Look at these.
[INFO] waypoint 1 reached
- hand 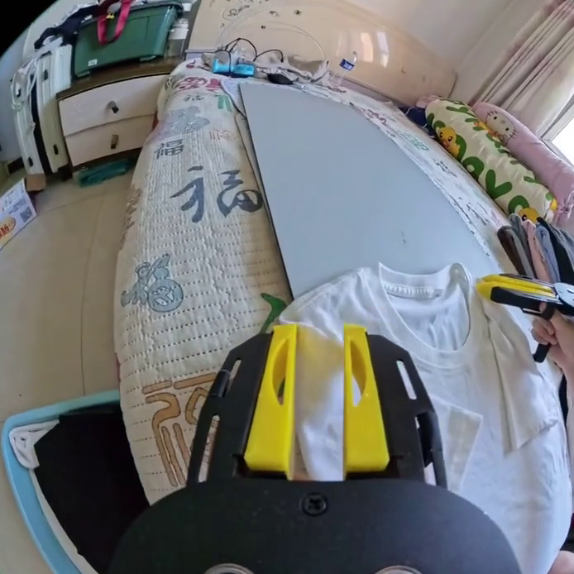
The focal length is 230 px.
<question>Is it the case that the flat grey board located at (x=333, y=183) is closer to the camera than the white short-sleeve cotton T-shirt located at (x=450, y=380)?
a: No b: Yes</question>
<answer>a: No</answer>
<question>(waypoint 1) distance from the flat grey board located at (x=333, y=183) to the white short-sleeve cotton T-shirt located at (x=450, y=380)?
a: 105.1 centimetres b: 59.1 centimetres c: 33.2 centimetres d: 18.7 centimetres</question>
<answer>c: 33.2 centimetres</answer>
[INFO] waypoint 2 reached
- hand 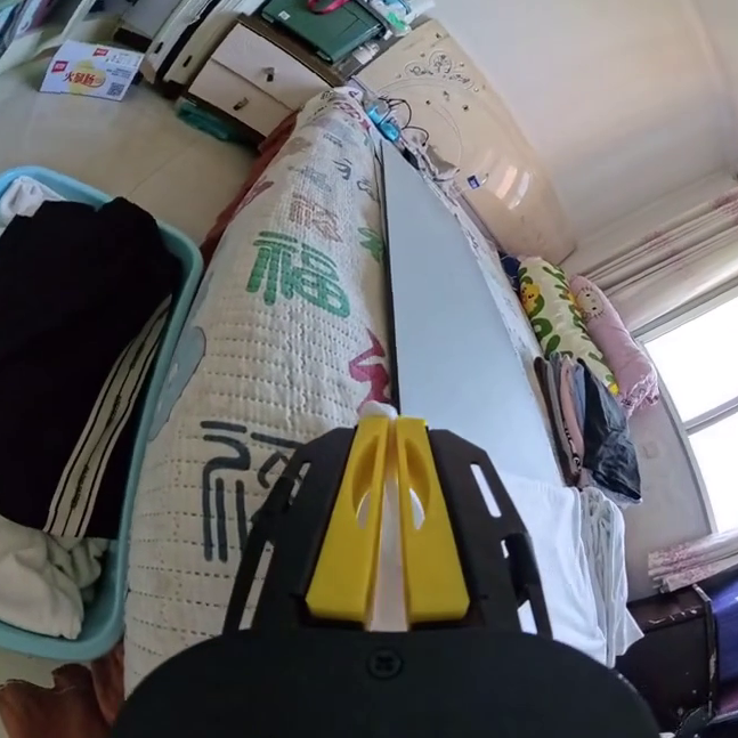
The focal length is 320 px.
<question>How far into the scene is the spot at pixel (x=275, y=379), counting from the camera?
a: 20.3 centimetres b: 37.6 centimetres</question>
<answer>a: 20.3 centimetres</answer>
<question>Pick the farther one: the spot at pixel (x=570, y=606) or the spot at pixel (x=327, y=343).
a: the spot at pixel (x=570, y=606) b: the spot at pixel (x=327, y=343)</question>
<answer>a: the spot at pixel (x=570, y=606)</answer>
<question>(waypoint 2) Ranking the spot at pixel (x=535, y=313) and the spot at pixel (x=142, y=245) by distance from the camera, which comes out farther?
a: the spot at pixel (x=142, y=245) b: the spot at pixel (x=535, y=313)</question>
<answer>b: the spot at pixel (x=535, y=313)</answer>
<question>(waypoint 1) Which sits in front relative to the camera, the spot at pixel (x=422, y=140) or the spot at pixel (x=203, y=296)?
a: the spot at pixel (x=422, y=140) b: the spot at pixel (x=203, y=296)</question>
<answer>b: the spot at pixel (x=203, y=296)</answer>
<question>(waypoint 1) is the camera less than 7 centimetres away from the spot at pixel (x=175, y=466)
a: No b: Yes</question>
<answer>a: No</answer>
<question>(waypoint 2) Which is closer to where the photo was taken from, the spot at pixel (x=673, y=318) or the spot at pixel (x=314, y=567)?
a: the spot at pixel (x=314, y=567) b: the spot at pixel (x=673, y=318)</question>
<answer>a: the spot at pixel (x=314, y=567)</answer>
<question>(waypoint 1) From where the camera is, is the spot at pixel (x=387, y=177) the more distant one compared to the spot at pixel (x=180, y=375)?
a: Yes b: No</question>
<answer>a: Yes</answer>
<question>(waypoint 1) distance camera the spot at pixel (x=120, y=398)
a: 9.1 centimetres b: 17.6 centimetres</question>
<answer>b: 17.6 centimetres</answer>
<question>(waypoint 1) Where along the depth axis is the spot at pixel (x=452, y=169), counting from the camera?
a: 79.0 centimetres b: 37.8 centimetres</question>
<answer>a: 79.0 centimetres</answer>
